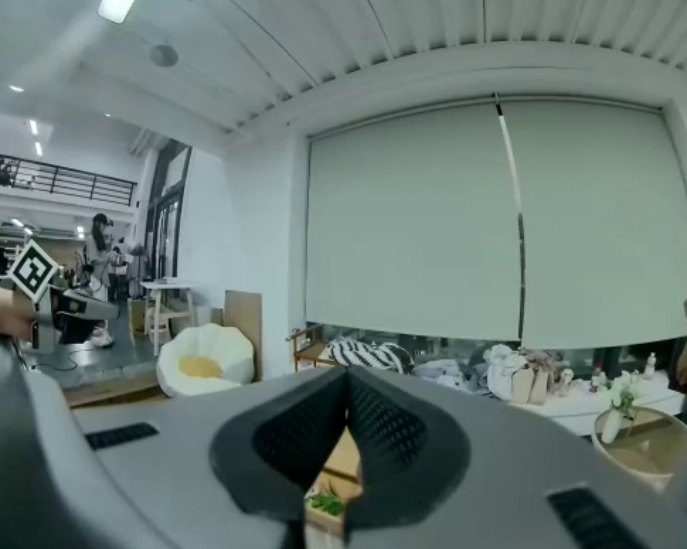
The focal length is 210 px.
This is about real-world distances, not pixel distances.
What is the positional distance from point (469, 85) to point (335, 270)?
1.85 meters

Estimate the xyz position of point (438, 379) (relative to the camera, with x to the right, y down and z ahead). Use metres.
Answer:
(0.636, 0.722, 1.304)

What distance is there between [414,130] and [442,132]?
229mm

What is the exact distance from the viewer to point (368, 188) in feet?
5.46

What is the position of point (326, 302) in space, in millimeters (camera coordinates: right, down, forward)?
(-150, 243, 1870)

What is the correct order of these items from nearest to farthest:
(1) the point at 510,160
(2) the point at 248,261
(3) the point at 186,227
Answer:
1. (1) the point at 510,160
2. (2) the point at 248,261
3. (3) the point at 186,227

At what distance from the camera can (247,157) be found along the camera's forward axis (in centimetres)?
212.4

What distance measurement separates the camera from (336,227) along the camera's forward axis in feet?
5.95

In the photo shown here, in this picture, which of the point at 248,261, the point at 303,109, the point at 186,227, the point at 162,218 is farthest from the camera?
the point at 162,218

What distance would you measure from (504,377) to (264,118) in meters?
3.03

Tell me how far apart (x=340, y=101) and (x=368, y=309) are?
176.6 cm

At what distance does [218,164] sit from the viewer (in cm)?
242.1

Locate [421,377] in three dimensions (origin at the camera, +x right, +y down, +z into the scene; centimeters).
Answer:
(55.7, 74.9, 142.3)

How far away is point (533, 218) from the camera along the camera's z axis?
1.11m

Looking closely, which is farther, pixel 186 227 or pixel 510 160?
pixel 186 227

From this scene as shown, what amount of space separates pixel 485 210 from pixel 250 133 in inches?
93.47

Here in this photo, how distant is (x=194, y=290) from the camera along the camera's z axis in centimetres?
267.0

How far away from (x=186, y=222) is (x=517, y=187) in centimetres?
401.9

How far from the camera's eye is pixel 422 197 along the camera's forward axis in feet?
4.79

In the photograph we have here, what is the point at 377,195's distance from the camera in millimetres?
1629

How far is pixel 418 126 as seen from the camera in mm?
1446

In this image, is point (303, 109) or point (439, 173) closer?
point (439, 173)

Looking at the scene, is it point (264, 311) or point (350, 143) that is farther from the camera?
point (264, 311)
